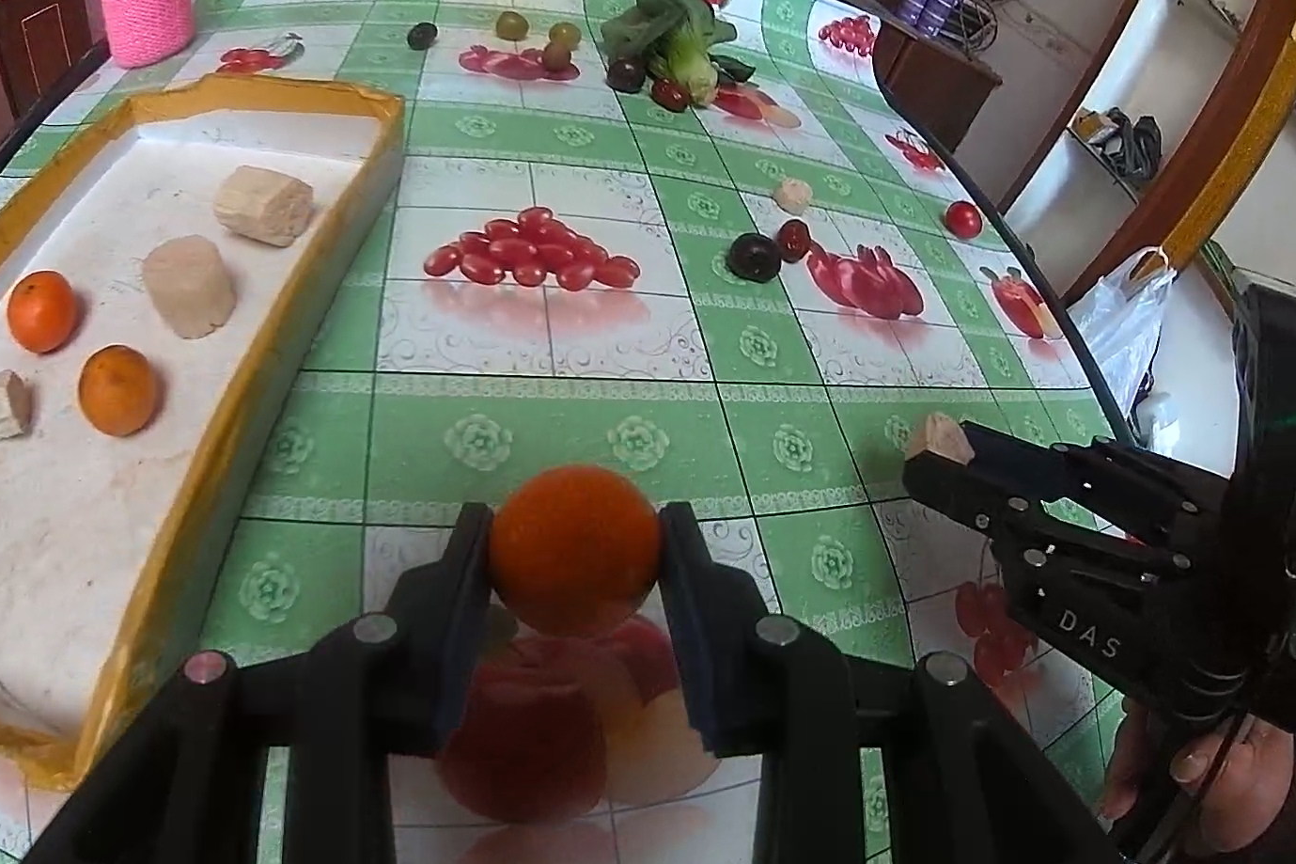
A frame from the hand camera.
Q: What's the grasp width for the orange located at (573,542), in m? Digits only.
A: 0.032
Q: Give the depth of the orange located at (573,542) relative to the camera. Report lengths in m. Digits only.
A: 0.098
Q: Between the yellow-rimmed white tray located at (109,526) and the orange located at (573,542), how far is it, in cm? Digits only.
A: 16.2
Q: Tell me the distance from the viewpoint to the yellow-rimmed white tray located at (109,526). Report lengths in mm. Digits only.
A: 142
